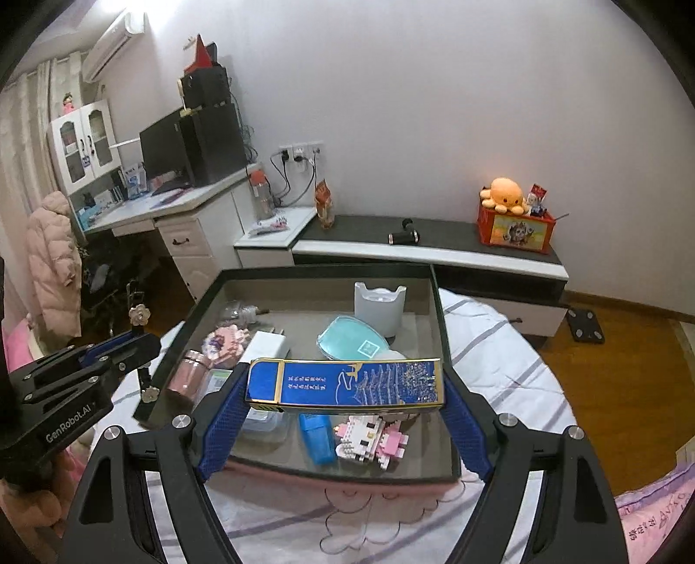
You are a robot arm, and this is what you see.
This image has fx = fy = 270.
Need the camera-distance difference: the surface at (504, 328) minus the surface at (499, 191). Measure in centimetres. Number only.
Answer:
-57.8
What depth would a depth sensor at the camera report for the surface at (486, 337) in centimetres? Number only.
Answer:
27.0
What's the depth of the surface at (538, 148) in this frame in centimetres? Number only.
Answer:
81.1
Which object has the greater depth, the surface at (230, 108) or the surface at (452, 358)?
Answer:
surface at (230, 108)
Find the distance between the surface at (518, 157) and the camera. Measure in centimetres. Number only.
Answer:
88.1
